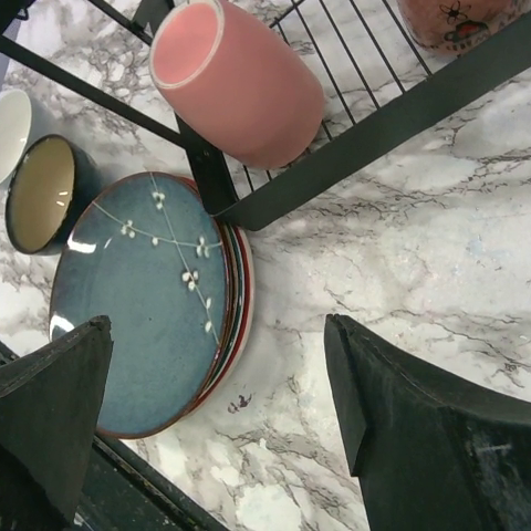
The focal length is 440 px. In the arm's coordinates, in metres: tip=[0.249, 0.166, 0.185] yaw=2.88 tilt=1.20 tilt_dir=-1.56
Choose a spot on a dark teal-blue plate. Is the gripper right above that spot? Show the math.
Dark teal-blue plate: pixel (143, 260)
Spot straight below the gripper: (377, 348)
Error right in the picture ≈ -0.180 m
Error up in the picture ≈ 0.081 m
Picture right, in the arm's axes = (cos(yaw), sin(yaw)) = (cos(2.88), sin(2.88)) = (-0.966, 0.259)
Picture up, in the arm's axes = (-sin(yaw), cos(yaw)) = (-0.259, -0.966)
Move = error right × picture right + error up × picture up = -0.180 × (-0.966, 0.259) + 0.081 × (-0.259, -0.966) = (0.153, -0.125) m
New position = tip + move = (0.249, 0.166) + (0.153, -0.125) = (0.402, 0.041) m
Distance to move = √(0.153² + (-0.125)²) = 0.198 m
Lined up (within 0.02 m)? 0.198 ≥ 0.02, so no
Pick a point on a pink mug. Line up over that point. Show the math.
Pink mug: pixel (227, 74)
Spot straight below the gripper: (377, 348)
Error right in the picture ≈ -0.031 m
Error up in the picture ≈ 0.146 m
Picture right, in the arm's axes = (cos(yaw), sin(yaw)) = (cos(2.88), sin(2.88)) = (-0.966, 0.259)
Picture up, in the arm's axes = (-sin(yaw), cos(yaw)) = (-0.259, -0.966)
Move = error right × picture right + error up × picture up = -0.031 × (-0.966, 0.259) + 0.146 × (-0.259, -0.966) = (-0.008, -0.149) m
New position = tip + move = (0.249, 0.166) + (-0.008, -0.149) = (0.241, 0.017) m
Distance to move = √((-0.008)² + (-0.149)²) = 0.149 m
Lined up before moving (within 0.02 m)? 0.149 ≥ 0.02, so no
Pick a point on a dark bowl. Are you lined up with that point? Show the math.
Dark bowl: pixel (54, 183)
Spot straight below the gripper: (377, 348)
Error right in the picture ≈ -0.318 m
Error up in the picture ≈ 0.189 m
Picture right, in the arm's axes = (cos(yaw), sin(yaw)) = (cos(2.88), sin(2.88)) = (-0.966, 0.259)
Picture up, in the arm's axes = (-sin(yaw), cos(yaw)) = (-0.259, -0.966)
Move = error right × picture right + error up × picture up = -0.318 × (-0.966, 0.259) + 0.189 × (-0.259, -0.966) = (0.258, -0.265) m
New position = tip + move = (0.249, 0.166) + (0.258, -0.265) = (0.507, -0.099) m
Distance to move = √(0.258² + (-0.265)²) = 0.370 m
Lined up (within 0.02 m)? 0.370 ≥ 0.02, so no
